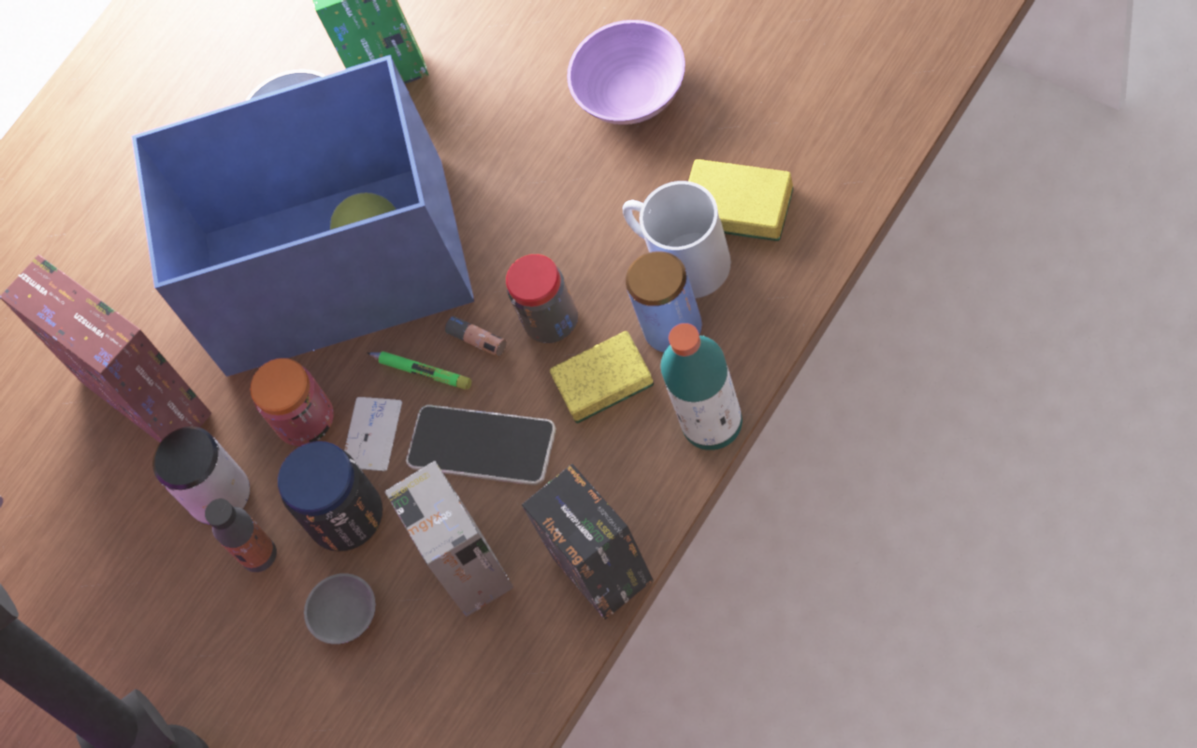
[request] Is the bowl at pixel <339, 609>'s width under 0.5 feet? Answer yes or no.
[reply] yes
[request] What's the range from the camera to the box at pixel <588, 540>?
[reply] ~6.6 feet
